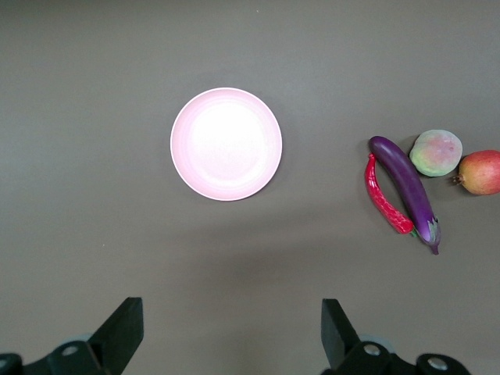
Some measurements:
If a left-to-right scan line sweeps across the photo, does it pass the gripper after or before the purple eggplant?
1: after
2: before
2
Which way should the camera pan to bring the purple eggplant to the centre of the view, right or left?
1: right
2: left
1
